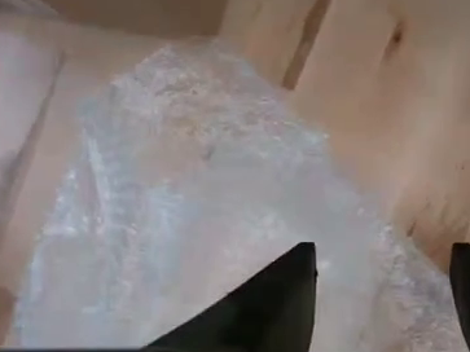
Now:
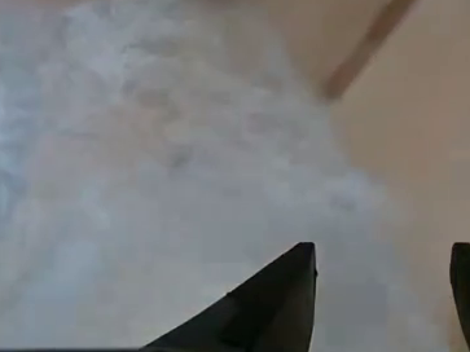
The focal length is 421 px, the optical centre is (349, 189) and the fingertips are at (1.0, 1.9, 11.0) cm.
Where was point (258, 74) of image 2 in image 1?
[239, 88]
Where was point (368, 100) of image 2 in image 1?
[312, 84]
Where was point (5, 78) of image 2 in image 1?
[92, 134]
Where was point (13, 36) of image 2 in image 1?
[88, 108]
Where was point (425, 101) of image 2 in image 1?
[349, 72]
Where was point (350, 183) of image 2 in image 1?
[313, 141]
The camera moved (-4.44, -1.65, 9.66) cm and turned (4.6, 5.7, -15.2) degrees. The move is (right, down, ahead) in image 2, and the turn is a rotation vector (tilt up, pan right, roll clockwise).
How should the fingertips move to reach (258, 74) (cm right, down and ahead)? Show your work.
Same point in image 1: (239, 88)
Lens distortion: small
Corrected for the turn = (239, 88) rotated by (-4.6, -5.7, 15.2) degrees = (223, 90)
Parallax in x = 223 - 258 = -35 px
Pixels from centre = 223 - 349 = -126 px
Depth = (focal length * move right - pixels from centre * move ahead) / parallax = (421 * (-4.44) - (-126) * 9.66) / (-35) = (-1869.24 - (-1217.16)) / (-35) = -652.08 / (-35) = 18.6 cm
Right of the camera = (x - centre x) * depth / focal length = (258 - 349) * 18.6 / 421 = -4.0 cm
Down from the camera = (y - centre y) * depth / focal length = (74 - 189) * 18.6 / 421 = -5.1 cm
From the fingertips = (right, down, depth) - fingertips = (-4.0, -5.1, 18.6) - (1.0, 1.9, 11.0) = (-5.0, -7.0, 7.6) cm
Between the fingers? no
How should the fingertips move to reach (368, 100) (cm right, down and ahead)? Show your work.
Same point in image 1: (312, 84)
Lens distortion: small
Corrected for the turn = (312, 84) rotated by (-4.6, -5.7, 15.2) degrees = (295, 107)
Parallax in x = 295 - 368 = -73 px
Pixels from centre = 295 - 349 = -54 px
Depth = (focal length * move right - pixels from centre * move ahead) / parallax = (421 * (-4.44) - (-54) * 9.66) / (-73) = (-1869.24 - (-521.64)) / (-73) = -1347.6 / (-73) = 18.5 cm
Right of the camera = (x - centre x) * depth / focal length = (368 - 349) * 18.5 / 421 = 0.8 cm
Down from the camera = (y - centre y) * depth / focal length = (100 - 189) * 18.5 / 421 = -3.9 cm
From the fingertips = (right, down, depth) - fingertips = (0.8, -3.9, 18.5) - (1.0, 1.9, 11.0) = (-0.2, -5.8, 7.5) cm
Between the fingers? no
